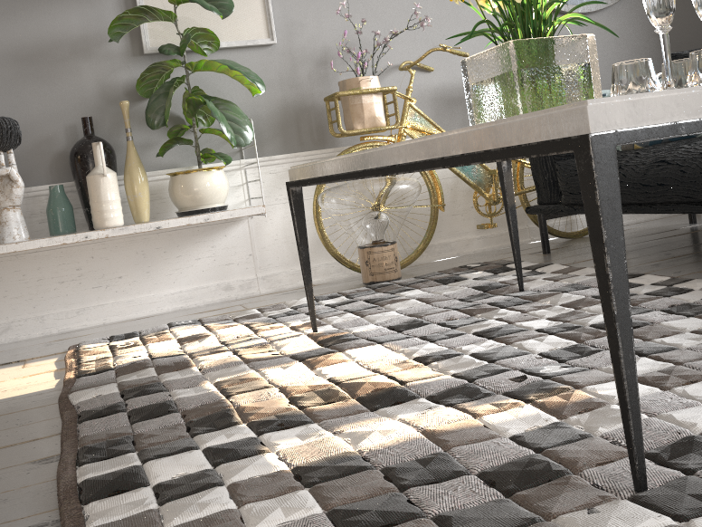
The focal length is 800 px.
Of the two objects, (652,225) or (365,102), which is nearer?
(365,102)

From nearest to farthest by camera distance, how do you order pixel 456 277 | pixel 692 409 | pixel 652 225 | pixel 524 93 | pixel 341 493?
pixel 341 493
pixel 692 409
pixel 524 93
pixel 456 277
pixel 652 225

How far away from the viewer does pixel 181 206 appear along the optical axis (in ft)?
10.6

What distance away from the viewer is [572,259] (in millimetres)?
3195

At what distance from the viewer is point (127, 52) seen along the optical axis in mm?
3350

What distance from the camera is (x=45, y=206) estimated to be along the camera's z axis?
3285mm

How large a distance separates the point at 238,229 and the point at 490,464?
251 cm

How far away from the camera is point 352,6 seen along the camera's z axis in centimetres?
366

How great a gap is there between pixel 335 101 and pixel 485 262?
93 cm

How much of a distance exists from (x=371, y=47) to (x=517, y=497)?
2.96 metres

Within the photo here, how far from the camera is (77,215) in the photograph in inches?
131

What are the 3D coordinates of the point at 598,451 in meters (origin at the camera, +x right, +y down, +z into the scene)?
(0.37, 0.28, 1.21)

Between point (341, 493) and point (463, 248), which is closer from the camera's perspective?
point (341, 493)

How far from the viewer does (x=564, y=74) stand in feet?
5.29

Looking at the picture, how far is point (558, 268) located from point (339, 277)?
1.14 m

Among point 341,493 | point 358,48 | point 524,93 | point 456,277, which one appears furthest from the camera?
point 358,48

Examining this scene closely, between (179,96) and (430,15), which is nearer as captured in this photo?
(179,96)

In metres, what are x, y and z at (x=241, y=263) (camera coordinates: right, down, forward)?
(-0.48, 0.00, 3.56)

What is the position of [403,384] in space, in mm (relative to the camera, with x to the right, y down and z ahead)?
(107, 246, 1665)

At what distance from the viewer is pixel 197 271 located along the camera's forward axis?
138 inches

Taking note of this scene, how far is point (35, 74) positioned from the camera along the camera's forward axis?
10.6 feet

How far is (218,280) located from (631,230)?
2.00 metres

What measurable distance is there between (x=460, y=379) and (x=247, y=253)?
2074 millimetres
